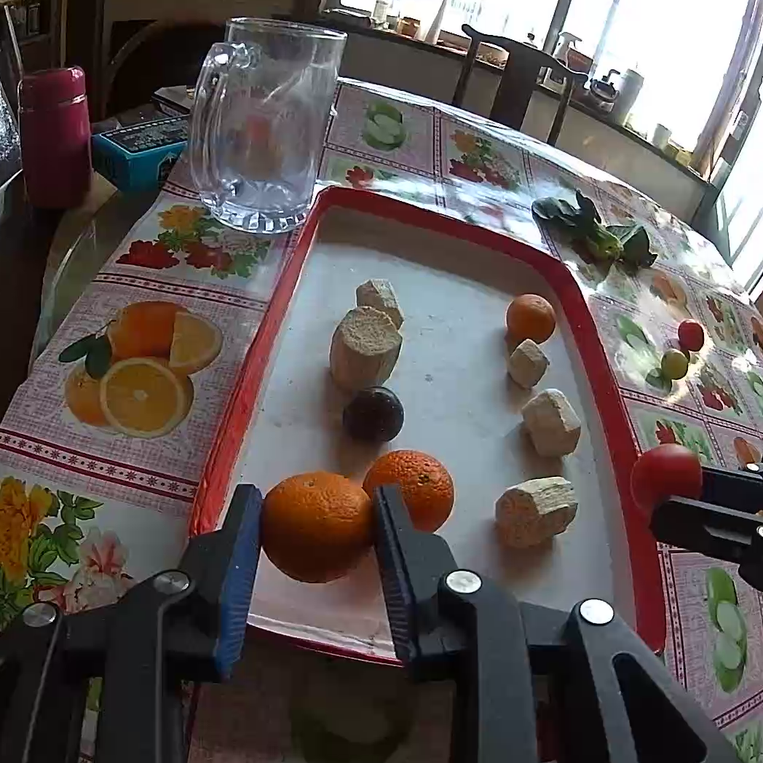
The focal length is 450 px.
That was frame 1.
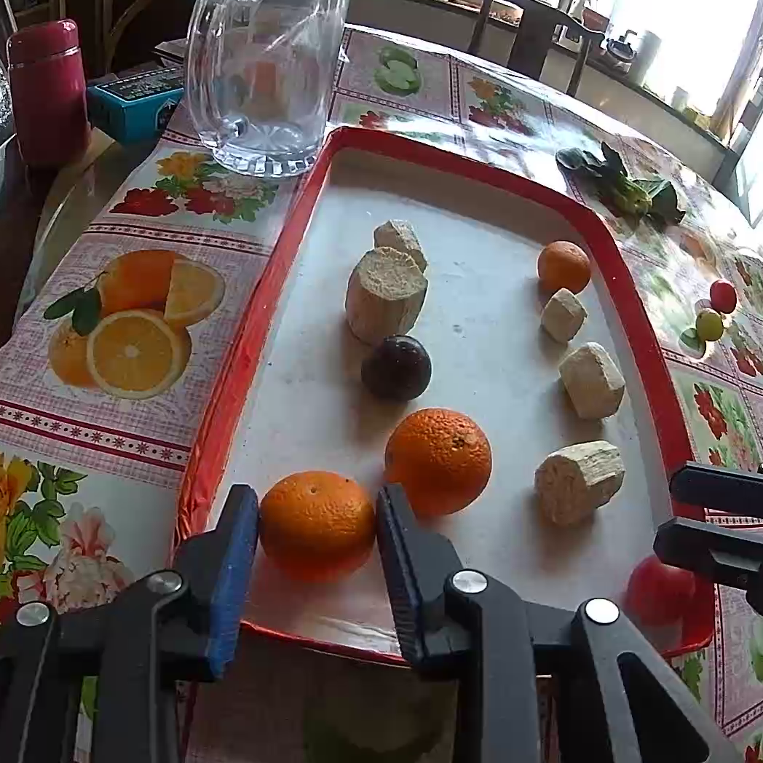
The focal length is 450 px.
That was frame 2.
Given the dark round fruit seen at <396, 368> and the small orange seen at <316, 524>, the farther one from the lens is the dark round fruit.
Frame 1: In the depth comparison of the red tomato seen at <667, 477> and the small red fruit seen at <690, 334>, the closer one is the red tomato.
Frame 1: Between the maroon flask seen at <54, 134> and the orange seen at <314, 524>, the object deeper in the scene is the maroon flask.
